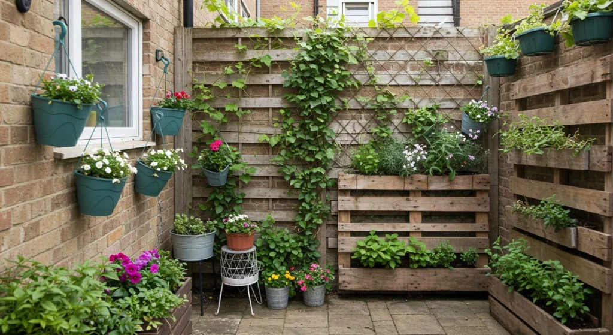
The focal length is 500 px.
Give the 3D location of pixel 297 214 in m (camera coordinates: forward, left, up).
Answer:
(4.77, 0.09, -0.44)

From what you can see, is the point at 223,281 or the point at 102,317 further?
the point at 223,281

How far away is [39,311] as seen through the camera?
201 cm

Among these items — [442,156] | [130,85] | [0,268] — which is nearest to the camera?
[0,268]

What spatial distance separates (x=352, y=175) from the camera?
4.63 metres

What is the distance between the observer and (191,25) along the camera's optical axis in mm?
4812

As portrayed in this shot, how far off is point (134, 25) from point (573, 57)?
321cm

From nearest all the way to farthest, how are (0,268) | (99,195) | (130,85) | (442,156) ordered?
(0,268)
(99,195)
(130,85)
(442,156)

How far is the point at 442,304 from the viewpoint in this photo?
14.9 ft

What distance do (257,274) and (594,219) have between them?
2677 mm

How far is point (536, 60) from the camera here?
4008mm

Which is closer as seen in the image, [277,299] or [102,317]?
[102,317]

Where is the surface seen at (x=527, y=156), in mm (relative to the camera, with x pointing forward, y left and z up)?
(3938, -1731, 85)

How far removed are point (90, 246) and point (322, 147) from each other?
2.30 m

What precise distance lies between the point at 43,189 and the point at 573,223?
3197 millimetres

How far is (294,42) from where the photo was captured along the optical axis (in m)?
4.75

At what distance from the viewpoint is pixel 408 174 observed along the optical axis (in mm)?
4566

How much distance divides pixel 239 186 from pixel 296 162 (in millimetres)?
591

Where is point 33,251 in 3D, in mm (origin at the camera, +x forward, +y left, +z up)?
(2398, 1306, -403)

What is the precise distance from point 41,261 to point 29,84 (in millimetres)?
863

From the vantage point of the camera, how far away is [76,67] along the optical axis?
2902 mm

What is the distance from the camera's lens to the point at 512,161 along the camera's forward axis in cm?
418
